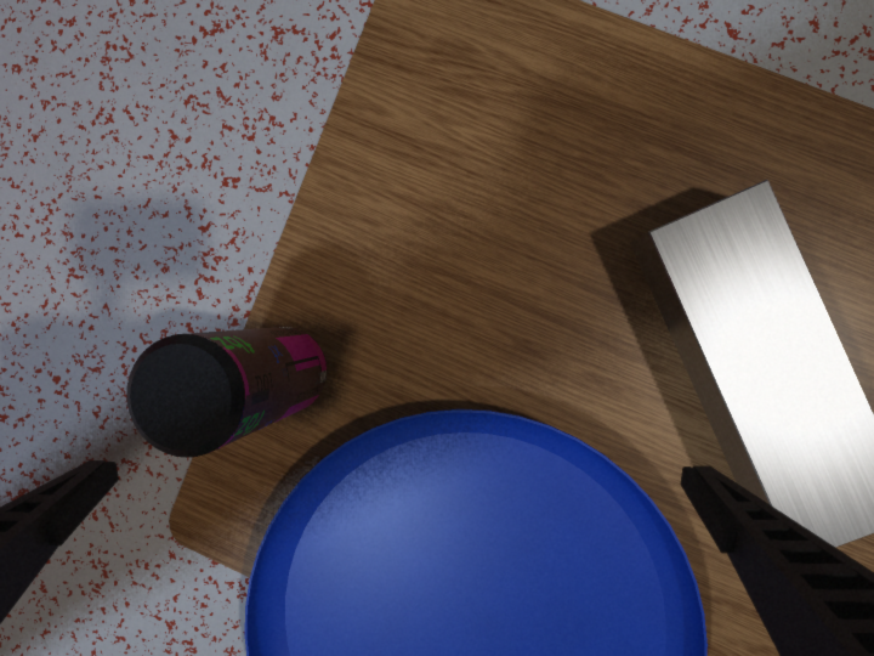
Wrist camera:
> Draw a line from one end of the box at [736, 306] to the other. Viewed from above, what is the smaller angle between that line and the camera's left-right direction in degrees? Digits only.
66
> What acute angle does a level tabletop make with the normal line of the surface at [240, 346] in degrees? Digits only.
0
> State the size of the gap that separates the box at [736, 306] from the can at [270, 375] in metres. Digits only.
0.194
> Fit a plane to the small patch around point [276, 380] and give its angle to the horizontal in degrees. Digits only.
90
